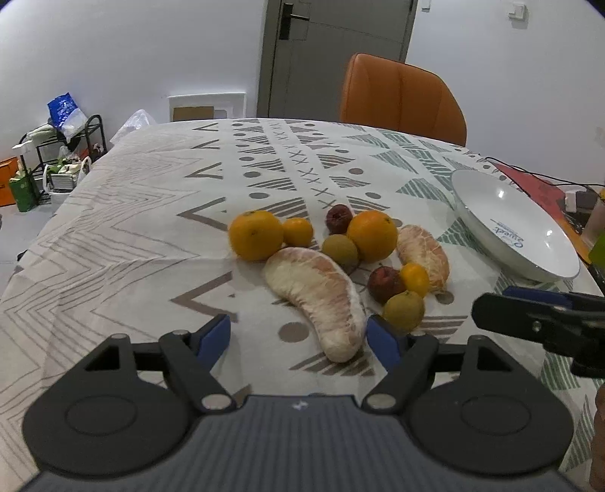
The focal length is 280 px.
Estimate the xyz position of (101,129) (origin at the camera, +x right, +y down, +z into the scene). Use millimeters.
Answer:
(-1216, -754, 1279)

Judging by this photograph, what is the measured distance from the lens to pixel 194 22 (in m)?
1.06

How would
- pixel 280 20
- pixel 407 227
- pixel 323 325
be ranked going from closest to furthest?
pixel 323 325 → pixel 407 227 → pixel 280 20

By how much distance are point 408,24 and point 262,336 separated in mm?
1927

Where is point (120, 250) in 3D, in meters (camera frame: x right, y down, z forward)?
(-0.141, -0.002, 0.189)

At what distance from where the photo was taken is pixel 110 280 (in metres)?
0.17

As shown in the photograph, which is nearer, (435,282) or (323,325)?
(323,325)

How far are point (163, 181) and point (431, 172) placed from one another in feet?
1.19

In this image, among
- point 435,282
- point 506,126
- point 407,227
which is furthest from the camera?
point 506,126

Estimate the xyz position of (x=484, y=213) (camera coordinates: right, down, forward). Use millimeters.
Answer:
(243, -52, 310)

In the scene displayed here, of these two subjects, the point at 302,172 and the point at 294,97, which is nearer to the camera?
the point at 302,172

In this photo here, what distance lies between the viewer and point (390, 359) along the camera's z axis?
10.8cm

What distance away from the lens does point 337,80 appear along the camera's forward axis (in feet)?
4.79

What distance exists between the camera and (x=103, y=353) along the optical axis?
7.3 cm

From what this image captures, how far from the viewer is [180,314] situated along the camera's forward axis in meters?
0.16

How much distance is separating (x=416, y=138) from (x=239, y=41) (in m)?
1.29

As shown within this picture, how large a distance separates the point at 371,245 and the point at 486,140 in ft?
3.84

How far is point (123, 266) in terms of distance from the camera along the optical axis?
0.585 ft

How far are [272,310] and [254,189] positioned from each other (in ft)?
0.46

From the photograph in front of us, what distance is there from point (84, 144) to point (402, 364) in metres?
1.91

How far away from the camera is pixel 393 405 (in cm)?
5.8

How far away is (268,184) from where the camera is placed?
0.28 meters

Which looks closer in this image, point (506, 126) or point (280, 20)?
point (506, 126)
